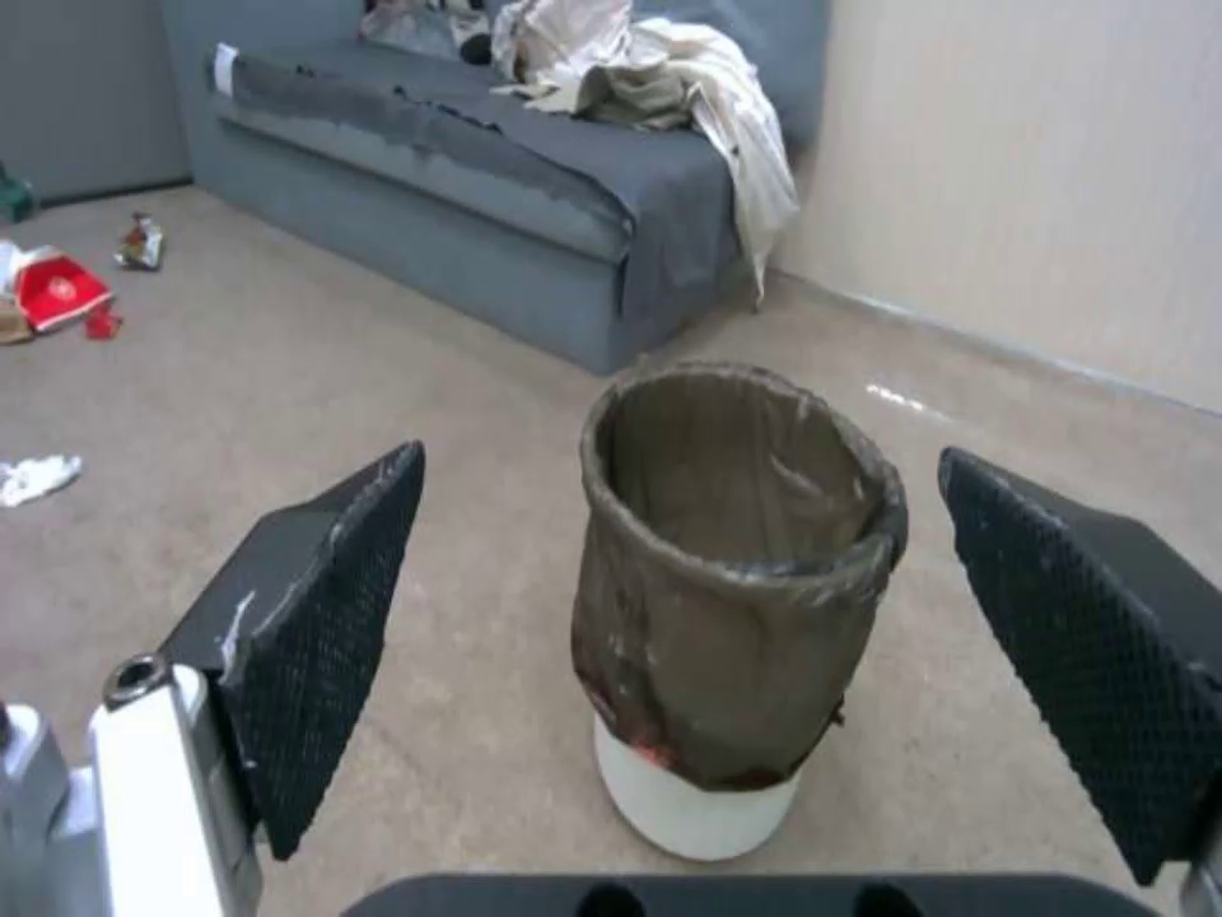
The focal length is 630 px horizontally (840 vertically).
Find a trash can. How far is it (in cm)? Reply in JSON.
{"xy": [749, 526], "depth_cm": 62.4}
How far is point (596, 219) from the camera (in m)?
1.030
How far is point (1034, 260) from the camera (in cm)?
140.0
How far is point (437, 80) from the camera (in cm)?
141.2
